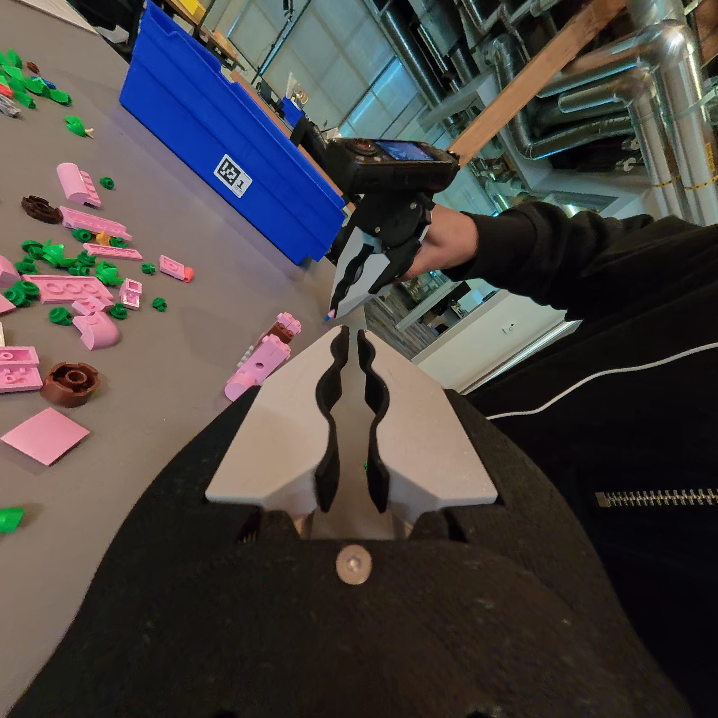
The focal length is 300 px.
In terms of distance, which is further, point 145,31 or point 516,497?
point 145,31

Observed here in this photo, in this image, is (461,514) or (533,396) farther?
(533,396)

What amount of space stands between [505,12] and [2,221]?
4.428 meters

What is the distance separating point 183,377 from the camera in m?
0.174

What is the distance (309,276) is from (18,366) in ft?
1.264

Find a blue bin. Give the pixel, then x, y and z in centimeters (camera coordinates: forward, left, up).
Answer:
(217, 155), at (37.4, 17.5, 25.2)

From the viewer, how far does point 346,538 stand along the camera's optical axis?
0.621 feet

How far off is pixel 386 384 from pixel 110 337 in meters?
0.144

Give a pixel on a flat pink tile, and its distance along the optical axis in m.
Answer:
(45, 435), 0.108 m

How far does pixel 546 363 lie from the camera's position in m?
0.298

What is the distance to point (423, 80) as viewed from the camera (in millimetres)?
4941

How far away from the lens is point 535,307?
295.9cm

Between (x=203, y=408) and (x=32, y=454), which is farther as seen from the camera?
(x=203, y=408)

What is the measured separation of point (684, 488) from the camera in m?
0.171

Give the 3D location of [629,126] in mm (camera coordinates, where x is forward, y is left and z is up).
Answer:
(2401, -2154, 1853)

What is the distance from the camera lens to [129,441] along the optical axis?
0.132m

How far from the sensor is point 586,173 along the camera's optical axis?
3.146 m

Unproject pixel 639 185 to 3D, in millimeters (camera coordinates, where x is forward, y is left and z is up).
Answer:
(2529, -2356, 1458)

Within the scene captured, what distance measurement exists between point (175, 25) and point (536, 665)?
584 millimetres
